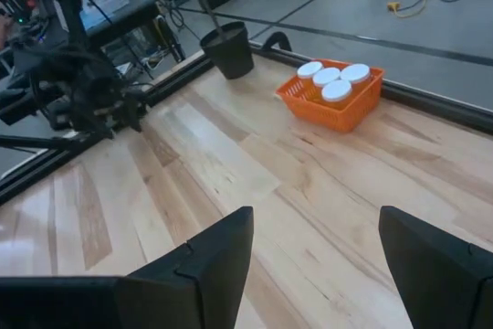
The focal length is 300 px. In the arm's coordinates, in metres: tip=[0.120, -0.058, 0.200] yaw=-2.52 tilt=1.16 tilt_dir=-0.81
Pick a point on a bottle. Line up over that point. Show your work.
Bottle: pixel (355, 73)
Spot straight below the gripper: below the image
Error right in the image ≈ 0.047 m
Error up in the image ≈ 0.354 m
Image right, in the arm's axes = (cos(yaw), sin(yaw)) = (cos(-2.52), sin(-2.52)) = (-0.813, -0.582)
Image up, in the arm's axes = (-sin(yaw), cos(yaw)) = (0.582, -0.813)
Move = error right × image right + error up × image up = 0.047 × (-0.813, -0.582) + 0.354 × (0.582, -0.813) = (0.168, -0.315) m
New position = tip + move = (0.120, -0.058) + (0.168, -0.315) = (0.288, -0.373) m
Length of the move = √(0.168² + (-0.315)²) = 0.357 m
Lined up already (within 0.02 m)? 0.357 ≥ 0.02, so no
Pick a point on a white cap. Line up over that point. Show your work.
White cap: pixel (329, 74)
Spot straight below the gripper: below the image
Error right in the image ≈ 0.008 m
Error up in the image ≈ 0.375 m
Image right, in the arm's axes = (cos(yaw), sin(yaw)) = (cos(-2.52), sin(-2.52)) = (-0.813, -0.582)
Image up, in the arm's axes = (-sin(yaw), cos(yaw)) = (0.582, -0.813)
Move = error right × image right + error up × image up = 0.008 × (-0.813, -0.582) + 0.375 × (0.582, -0.813) = (0.212, -0.310) m
New position = tip + move = (0.120, -0.058) + (0.212, -0.310) = (0.332, -0.368) m
Length of the move = √(0.212² + (-0.310)²) = 0.376 m
Lined up already (within 0.02 m)? 0.376 ≥ 0.02, so no
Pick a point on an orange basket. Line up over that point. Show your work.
Orange basket: pixel (340, 120)
Spot straight below the gripper: below the image
Error right in the image ≈ 0.012 m
Error up in the image ≈ 0.295 m
Image right, in the arm's axes = (cos(yaw), sin(yaw)) = (cos(-2.52), sin(-2.52)) = (-0.813, -0.582)
Image up, in the arm's axes = (-sin(yaw), cos(yaw)) = (0.582, -0.813)
Move = error right × image right + error up × image up = 0.012 × (-0.813, -0.582) + 0.295 × (0.582, -0.813) = (0.162, -0.247) m
New position = tip + move = (0.120, -0.058) + (0.162, -0.247) = (0.282, -0.305) m
Length of the move = √(0.162² + (-0.247)²) = 0.295 m
Lined up already (within 0.02 m)? 0.295 ≥ 0.02, so no
